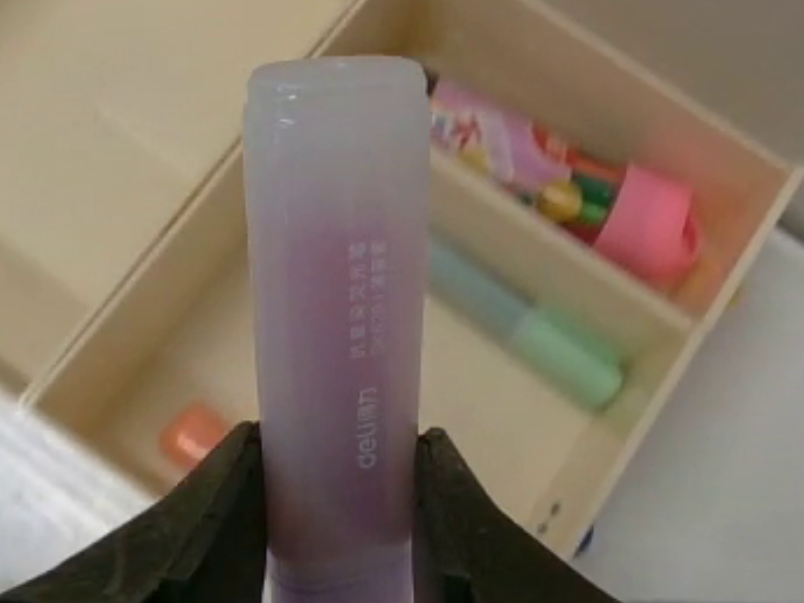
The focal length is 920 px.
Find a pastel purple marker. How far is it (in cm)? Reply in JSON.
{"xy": [337, 127], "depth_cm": 10.8}
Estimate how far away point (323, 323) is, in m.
0.119
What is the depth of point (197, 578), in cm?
8.7
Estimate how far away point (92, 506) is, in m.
0.348
